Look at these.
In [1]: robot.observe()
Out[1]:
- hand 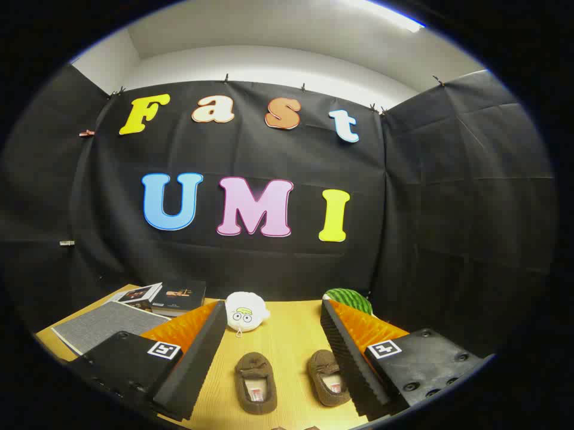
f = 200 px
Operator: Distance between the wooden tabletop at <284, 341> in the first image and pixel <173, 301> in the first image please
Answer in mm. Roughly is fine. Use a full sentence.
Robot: Taking depth into account, the wooden tabletop at <284, 341> in the first image and pixel <173, 301> in the first image are 368 millimeters apart.
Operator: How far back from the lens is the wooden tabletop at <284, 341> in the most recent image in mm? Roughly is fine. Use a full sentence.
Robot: The wooden tabletop at <284, 341> in the most recent image is at a depth of 474 millimeters.
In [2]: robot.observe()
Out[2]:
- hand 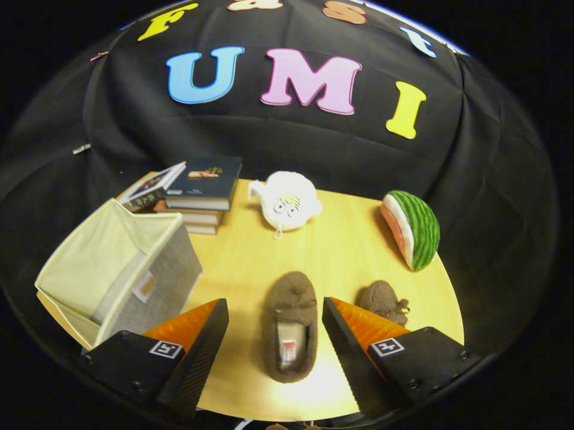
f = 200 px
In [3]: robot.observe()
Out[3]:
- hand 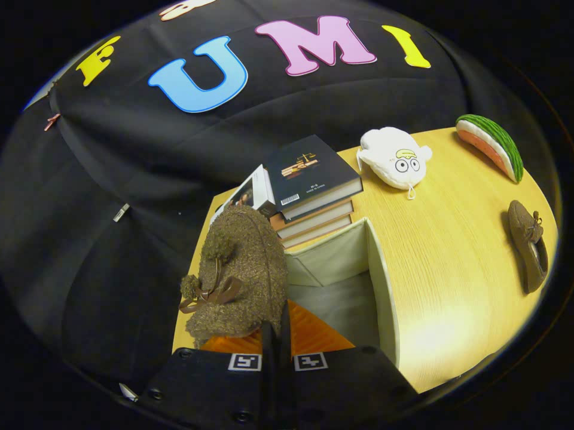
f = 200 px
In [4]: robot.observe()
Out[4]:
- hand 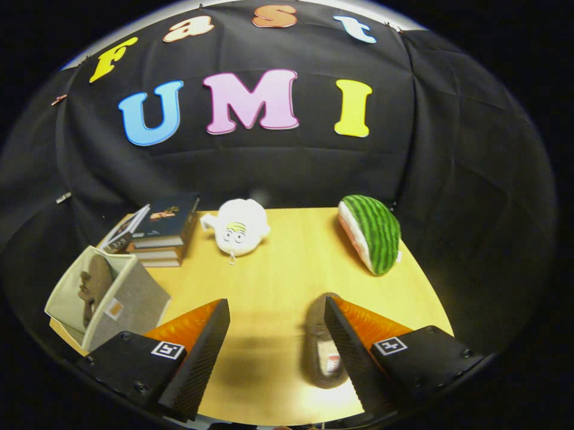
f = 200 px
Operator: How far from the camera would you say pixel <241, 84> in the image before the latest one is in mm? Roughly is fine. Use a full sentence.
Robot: Pixel <241, 84> in the image before the latest one has a depth from the camera of 488 millimeters.
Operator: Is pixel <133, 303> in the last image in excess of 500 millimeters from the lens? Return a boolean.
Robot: false
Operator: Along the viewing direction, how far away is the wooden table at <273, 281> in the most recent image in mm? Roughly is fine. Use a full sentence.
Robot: The wooden table at <273, 281> in the most recent image appears at a camera distance of 433 millimeters.
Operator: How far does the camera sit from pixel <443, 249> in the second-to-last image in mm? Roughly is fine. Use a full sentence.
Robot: The camera's distance to pixel <443, 249> in the second-to-last image comes out to 270 millimeters.
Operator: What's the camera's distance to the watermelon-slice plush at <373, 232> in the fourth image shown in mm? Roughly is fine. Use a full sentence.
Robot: From the lens, the watermelon-slice plush at <373, 232> in the fourth image shown is about 433 millimeters away.
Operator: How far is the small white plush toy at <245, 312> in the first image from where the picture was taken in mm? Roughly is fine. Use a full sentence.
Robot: The estimated depth of the small white plush toy at <245, 312> in the first image from the camera is 527 millimeters.
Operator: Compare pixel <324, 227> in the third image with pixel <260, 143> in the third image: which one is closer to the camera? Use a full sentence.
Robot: Between pixel <260, 143> in the third image and pixel <324, 227> in the third image, the nearer to the camera turns out to be pixel <324, 227> in the third image.
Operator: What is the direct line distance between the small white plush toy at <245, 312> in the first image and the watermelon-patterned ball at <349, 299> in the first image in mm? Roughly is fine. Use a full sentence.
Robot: From the small white plush toy at <245, 312> in the first image to the watermelon-patterned ball at <349, 299> in the first image it is 334 millimeters.
